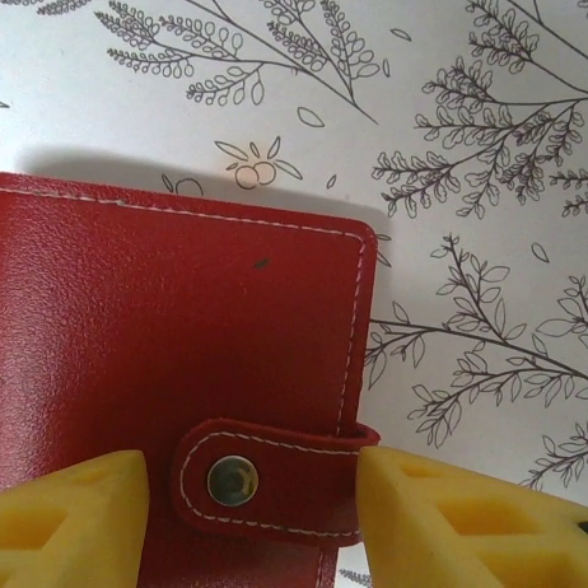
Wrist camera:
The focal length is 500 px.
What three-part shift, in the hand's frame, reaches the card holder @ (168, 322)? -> left by 0.6 inches, up by 1.0 inches, forward by 0.5 inches
